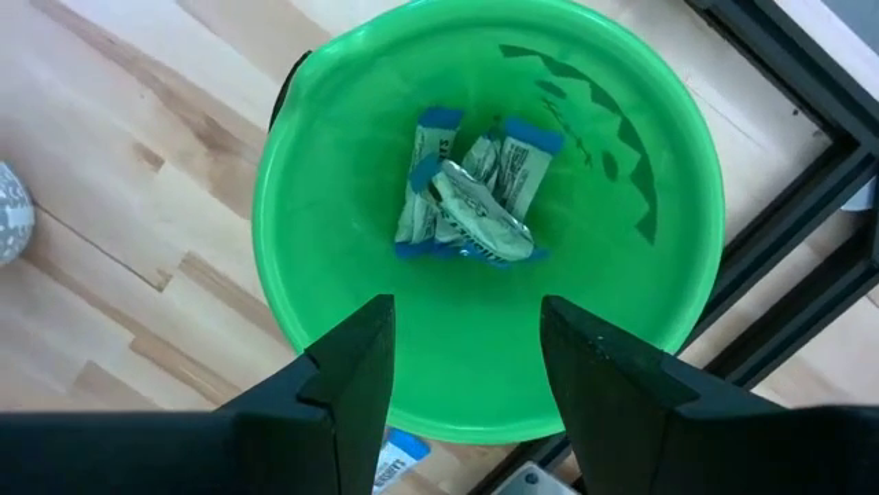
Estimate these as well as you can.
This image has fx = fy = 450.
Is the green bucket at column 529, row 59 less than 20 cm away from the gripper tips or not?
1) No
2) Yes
2)

